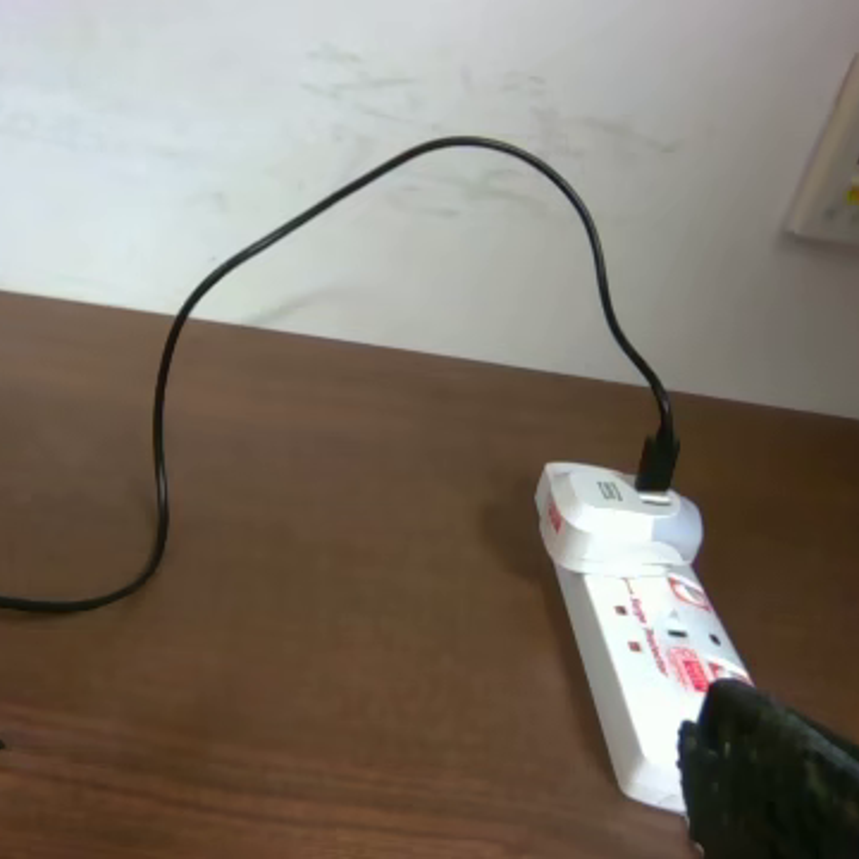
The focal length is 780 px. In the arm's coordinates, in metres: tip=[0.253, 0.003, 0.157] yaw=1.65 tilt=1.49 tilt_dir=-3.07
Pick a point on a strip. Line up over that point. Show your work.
Strip: pixel (659, 657)
Going straight down, the gripper lands: below the image
Error right in the image ≈ 0.156 m
Error up in the image ≈ 0.168 m
Image right, in the arm's axes = (cos(yaw), sin(yaw)) = (cos(1.65), sin(1.65)) = (-0.079, 0.997)
Image up, in the arm's axes = (-sin(yaw), cos(yaw)) = (-0.997, -0.079)
Move = error right * image right + error up * image up = 0.156 * (-0.079, 0.997) + 0.168 * (-0.997, -0.079) = (-0.180, 0.142) m
New position = tip + move = (0.253, 0.003) + (-0.180, 0.142) = (0.073, 0.145) m
Distance to move = sqrt((-0.180)^2 + 0.142^2) = 0.229 m
Lined up to begin with (within 0.02 m)? 0.229 >= 0.02, so no
